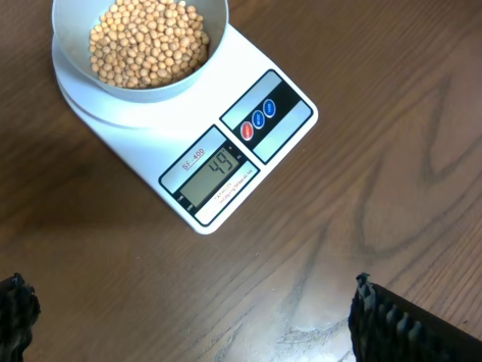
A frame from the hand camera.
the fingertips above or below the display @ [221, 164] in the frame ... Below
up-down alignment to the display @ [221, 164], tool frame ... Down: 3.4 centimeters
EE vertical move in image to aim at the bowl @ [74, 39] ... Up
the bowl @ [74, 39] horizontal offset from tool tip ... Left: 8.8 centimeters
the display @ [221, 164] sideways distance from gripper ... Right: 2.1 centimeters
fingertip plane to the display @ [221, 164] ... 18.1 centimeters
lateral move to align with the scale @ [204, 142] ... Right: 0.7 centimeters
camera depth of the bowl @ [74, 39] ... 23.8 centimeters
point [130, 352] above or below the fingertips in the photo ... Below
